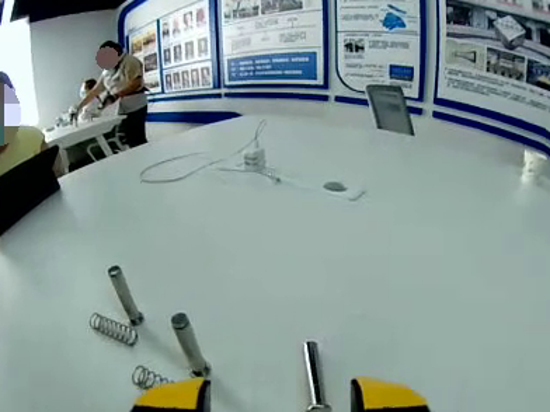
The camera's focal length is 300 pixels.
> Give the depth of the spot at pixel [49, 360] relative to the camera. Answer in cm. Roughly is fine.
~18 centimeters
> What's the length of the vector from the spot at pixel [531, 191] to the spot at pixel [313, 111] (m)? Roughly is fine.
~2.07 meters
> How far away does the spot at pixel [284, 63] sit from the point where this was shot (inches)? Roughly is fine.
~94 inches
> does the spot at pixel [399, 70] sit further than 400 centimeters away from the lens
no
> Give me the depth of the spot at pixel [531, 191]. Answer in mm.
~517 millimeters
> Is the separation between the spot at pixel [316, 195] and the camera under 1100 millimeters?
yes
